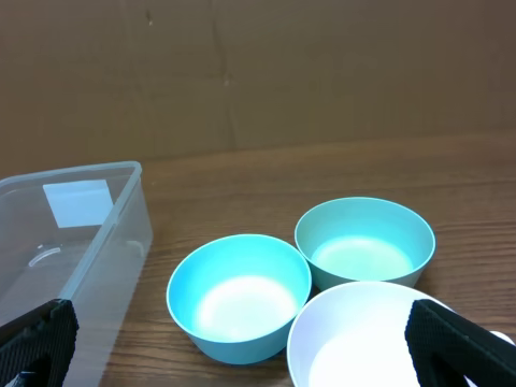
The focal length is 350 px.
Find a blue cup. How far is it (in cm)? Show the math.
Location: (241, 281)
Opposite edges: (208, 354), (263, 235)
Size in pixels = √((263 - 208)² + (354 - 235)²) = 131 px
True size ≈ 11.8 cm
Depth = focal length · true size / size in pixels = 350 · 11.8 / 131 = 31.5 cm
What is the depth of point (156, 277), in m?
0.379
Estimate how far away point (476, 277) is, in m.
0.311
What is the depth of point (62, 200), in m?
0.428
